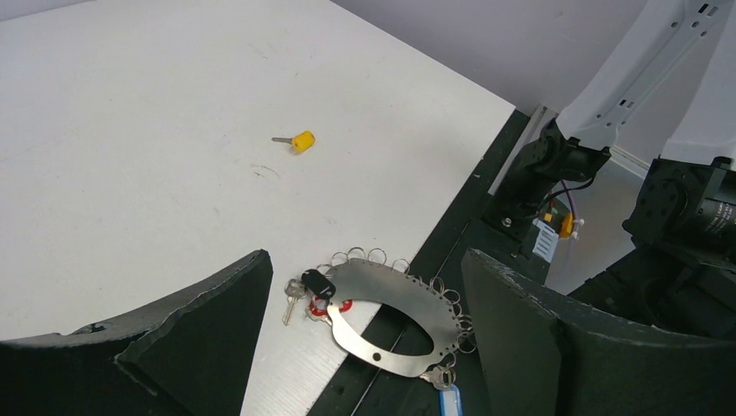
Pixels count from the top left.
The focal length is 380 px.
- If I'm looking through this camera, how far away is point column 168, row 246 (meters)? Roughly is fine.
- about 0.41 m
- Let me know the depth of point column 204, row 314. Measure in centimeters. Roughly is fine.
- about 9 cm
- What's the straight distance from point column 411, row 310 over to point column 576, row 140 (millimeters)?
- about 295 mm
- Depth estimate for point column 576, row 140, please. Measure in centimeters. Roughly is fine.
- about 47 cm
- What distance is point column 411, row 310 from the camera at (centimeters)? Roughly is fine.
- about 43 cm
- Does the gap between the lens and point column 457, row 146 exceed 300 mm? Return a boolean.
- true
